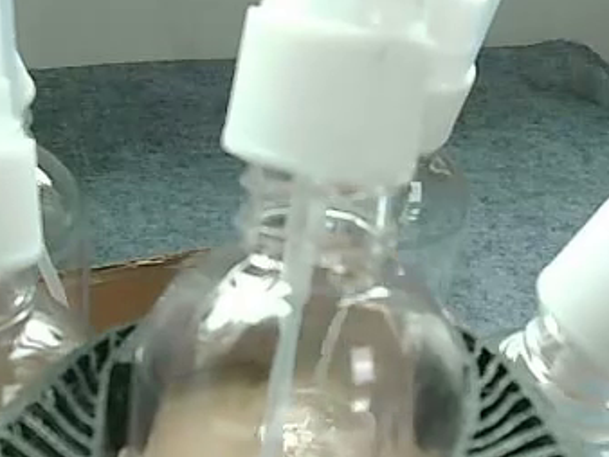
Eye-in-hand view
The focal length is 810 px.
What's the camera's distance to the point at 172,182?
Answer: 335 millimeters or so.
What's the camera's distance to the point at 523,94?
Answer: 463 millimeters or so.
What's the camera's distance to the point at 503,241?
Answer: 339 millimeters or so.
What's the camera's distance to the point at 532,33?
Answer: 529 millimeters or so.
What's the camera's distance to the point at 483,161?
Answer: 394 millimeters or so.
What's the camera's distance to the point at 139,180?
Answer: 333 millimeters or so.
